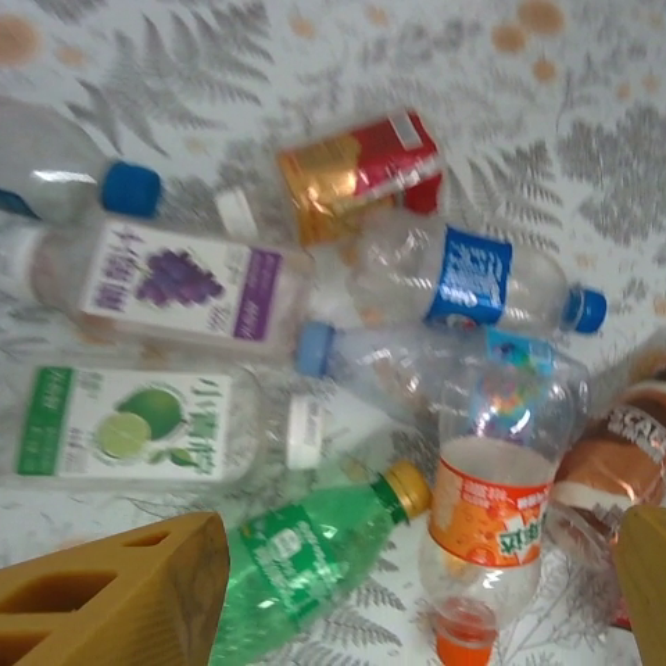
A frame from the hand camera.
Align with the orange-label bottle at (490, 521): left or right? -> right
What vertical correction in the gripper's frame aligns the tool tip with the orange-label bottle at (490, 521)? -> 11.1 cm down.
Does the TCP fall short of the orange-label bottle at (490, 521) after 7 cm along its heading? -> Yes.
